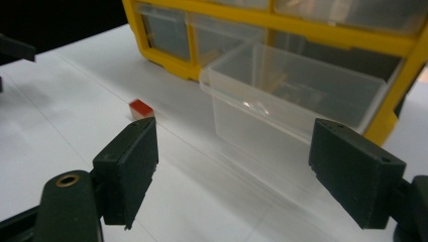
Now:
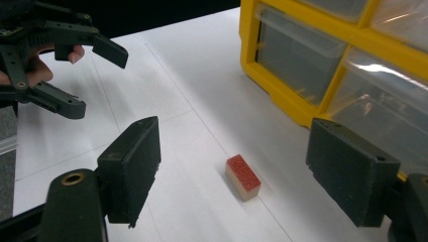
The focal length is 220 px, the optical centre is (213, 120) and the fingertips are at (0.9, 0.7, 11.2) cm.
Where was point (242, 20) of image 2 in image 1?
[129, 17]
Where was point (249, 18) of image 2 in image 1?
[132, 13]
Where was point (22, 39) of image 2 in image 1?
out of view
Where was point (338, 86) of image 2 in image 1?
[194, 41]
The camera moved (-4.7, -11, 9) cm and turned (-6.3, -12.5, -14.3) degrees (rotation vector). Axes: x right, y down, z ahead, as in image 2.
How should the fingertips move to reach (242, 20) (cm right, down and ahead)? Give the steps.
Same point in image 1: (129, 17)
Lens distortion: small
Corrected for the turn = (129, 17) rotated by (6.3, 12.5, 14.3) degrees = (207, -21)
Disparity in y = -21 - 20 = -41 px
Pixels from centre = -21 - 120 = -141 px
Depth = (focal length · move down - pixels from centre · move ahead) / disparity = (220 · (-11) - (-141) · 9) / (-41) = (-2420 - (-1269)) / (-41) = -1151 / (-41) = 28.1 cm
Right of the camera = (x - centre x) · depth / focal length = (242 - 213) · 28.1 / 220 = 3.7 cm
Down from the camera = (y - centre y) · depth / focal length = (20 - 120) · 28.1 / 220 = -12.8 cm
Offset = (right, down, depth) - fingertips = (3.7, -12.8, 28.1) - (0.9, 0.7, 11.2) = (2.8, -13.5, 16.9) cm
Between the fingers? no
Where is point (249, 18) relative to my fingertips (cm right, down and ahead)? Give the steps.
Same point in image 1: (132, 13)
Lens distortion: small
Corrected for the turn = (132, 13) rotated by (6.3, 12.5, 14.3) degrees = (211, -25)
Disparity in y = -25 - 18 = -43 px
Pixels from centre = -25 - 120 = -145 px
Depth = (focal length · move down - pixels from centre · move ahead) / disparity = (220 · (-11) - (-145) · 9) / (-43) = (-2420 - (-1305)) / (-43) = -1115 / (-43) = 25.9 cm
Right of the camera = (x - centre x) · depth / focal length = (249 - 213) · 25.9 / 220 = 4.2 cm
Down from the camera = (y - centre y) · depth / focal length = (18 - 120) · 25.9 / 220 = -12.0 cm
Offset = (right, down, depth) - fingertips = (4.2, -12.0, 25.9) - (0.9, 0.7, 11.2) = (3.3, -12.7, 14.7) cm
Between the fingers? no
